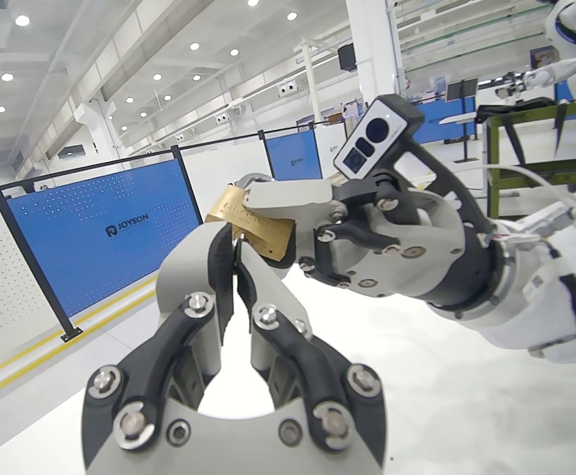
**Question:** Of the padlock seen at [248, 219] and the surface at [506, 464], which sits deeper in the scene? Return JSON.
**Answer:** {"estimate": "surface at [506, 464]"}

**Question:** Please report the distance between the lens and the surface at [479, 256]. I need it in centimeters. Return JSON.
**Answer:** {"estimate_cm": 17.0}

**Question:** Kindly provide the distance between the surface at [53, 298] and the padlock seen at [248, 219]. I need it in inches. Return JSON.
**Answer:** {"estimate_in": 85.1}

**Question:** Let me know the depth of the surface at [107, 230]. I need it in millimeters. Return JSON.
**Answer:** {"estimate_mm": 1867}

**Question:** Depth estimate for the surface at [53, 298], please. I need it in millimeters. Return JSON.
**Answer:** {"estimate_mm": 1539}

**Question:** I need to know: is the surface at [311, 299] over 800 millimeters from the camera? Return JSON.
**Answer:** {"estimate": false}

